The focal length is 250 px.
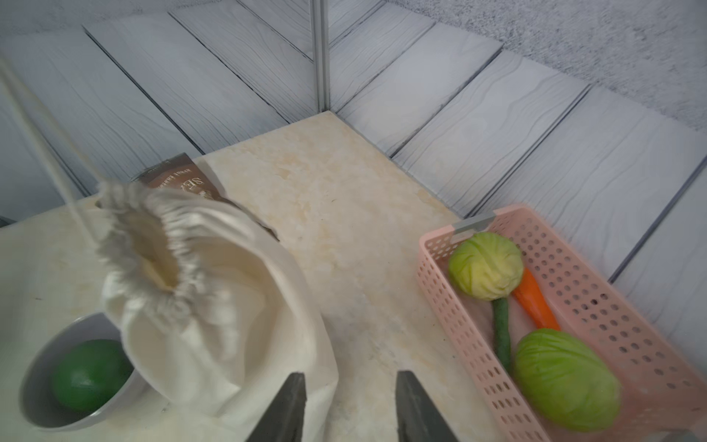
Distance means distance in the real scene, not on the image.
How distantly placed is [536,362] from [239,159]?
1.980 ft

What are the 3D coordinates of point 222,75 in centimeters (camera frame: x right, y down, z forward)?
(-28.0, -32.9, 54.2)

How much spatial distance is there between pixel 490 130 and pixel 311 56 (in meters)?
0.465

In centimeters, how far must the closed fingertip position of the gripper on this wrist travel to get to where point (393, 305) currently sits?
28.8

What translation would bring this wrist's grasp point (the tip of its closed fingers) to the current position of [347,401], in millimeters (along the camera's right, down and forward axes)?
(-4, 137, 207)

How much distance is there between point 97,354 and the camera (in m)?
0.272

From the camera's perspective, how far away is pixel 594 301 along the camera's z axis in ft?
1.085

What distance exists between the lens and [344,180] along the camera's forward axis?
1.725ft

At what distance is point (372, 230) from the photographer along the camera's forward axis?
45.1 cm

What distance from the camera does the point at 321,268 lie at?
403 millimetres

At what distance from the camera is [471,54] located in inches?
15.76

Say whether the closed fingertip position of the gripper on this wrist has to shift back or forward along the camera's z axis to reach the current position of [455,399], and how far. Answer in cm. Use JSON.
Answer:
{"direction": "forward", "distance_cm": 21.1}

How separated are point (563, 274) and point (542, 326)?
7.8 cm

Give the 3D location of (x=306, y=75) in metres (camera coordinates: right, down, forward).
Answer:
(-0.113, -0.384, 0.635)

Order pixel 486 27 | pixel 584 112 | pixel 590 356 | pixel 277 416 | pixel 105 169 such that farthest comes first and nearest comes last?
pixel 105 169
pixel 486 27
pixel 584 112
pixel 590 356
pixel 277 416

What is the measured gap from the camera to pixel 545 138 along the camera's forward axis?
358 mm

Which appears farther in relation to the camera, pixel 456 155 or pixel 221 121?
pixel 221 121

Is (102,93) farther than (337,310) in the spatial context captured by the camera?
Yes

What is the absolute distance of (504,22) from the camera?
357 millimetres

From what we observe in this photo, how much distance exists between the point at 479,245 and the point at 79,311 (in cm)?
57.9

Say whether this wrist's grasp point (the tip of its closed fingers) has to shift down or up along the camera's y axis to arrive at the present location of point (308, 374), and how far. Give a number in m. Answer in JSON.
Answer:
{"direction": "down", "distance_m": 0.038}

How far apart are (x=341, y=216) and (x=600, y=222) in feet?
1.244

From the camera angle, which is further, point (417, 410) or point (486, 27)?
point (486, 27)

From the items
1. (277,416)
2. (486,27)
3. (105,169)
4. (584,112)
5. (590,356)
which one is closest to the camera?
(277,416)

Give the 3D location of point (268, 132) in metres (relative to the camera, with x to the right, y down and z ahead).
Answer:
(-0.220, -0.261, 0.666)

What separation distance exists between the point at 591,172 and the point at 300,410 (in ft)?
1.446

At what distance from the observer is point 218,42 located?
1.677 ft
